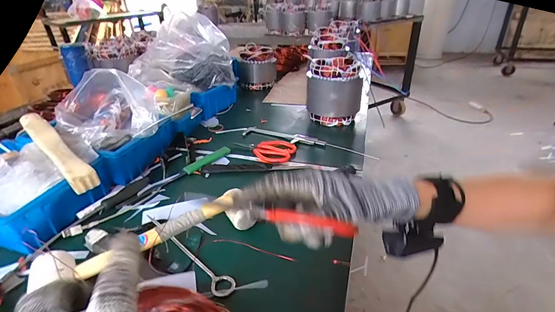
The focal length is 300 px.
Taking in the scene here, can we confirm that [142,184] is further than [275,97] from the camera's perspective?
No

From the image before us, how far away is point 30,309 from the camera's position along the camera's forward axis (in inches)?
5.74

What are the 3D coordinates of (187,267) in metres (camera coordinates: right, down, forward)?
(-0.136, 0.169, 0.460)

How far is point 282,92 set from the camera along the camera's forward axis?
44.38 inches

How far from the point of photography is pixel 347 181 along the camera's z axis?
30.2cm

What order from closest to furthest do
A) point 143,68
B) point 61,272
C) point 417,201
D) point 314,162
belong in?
point 417,201
point 61,272
point 314,162
point 143,68

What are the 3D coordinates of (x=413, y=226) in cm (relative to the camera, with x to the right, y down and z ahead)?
(14.9, 7.7, 33.3)

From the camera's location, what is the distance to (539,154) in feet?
6.742

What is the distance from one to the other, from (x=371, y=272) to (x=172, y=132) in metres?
0.932

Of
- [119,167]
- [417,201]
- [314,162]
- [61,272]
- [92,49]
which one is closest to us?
[417,201]

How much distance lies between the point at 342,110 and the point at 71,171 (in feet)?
2.241

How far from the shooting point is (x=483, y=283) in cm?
123.8

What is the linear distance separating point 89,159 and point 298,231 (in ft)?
1.646

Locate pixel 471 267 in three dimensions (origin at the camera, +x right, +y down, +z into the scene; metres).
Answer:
(0.795, 0.460, 1.249)

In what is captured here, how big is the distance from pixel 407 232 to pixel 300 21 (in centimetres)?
144.2

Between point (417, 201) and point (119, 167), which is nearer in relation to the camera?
point (417, 201)

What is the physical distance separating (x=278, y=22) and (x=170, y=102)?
1150mm

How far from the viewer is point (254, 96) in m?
1.113

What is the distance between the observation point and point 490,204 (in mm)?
335

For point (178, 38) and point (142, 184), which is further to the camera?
point (178, 38)

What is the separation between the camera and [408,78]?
2.542m

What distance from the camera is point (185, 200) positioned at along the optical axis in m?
0.625

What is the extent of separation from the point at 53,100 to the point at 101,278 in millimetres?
1105
